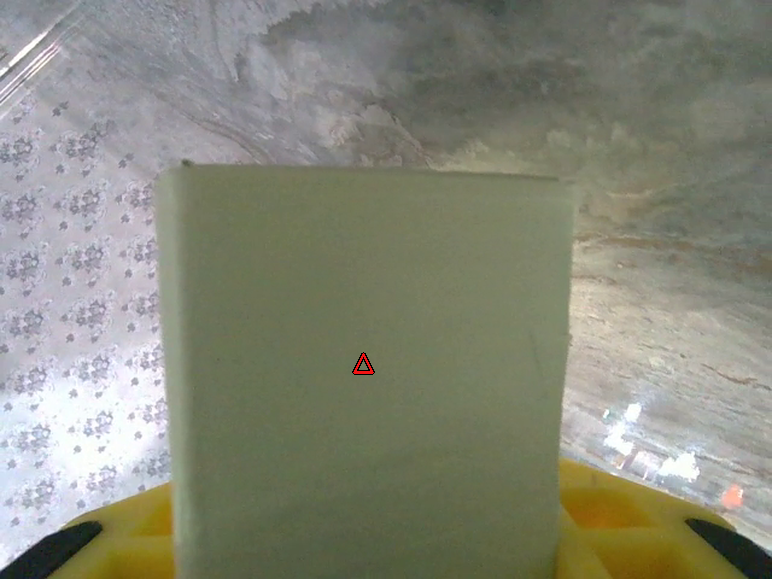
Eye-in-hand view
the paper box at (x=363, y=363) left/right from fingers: 0.4cm to the left.
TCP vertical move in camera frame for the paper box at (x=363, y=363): Up.
